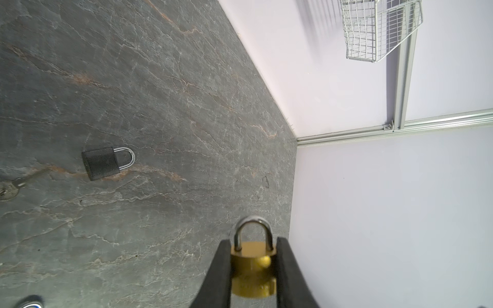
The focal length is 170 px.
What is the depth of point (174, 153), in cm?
29.3
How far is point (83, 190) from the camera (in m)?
0.197
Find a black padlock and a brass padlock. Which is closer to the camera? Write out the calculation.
Black padlock: at (102, 163), depth ≈ 20.2 cm
Brass padlock: at (252, 269), depth ≈ 7.2 cm
Compare the depths: 7.2 < 20.2
Closer: brass padlock
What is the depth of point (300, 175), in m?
0.795
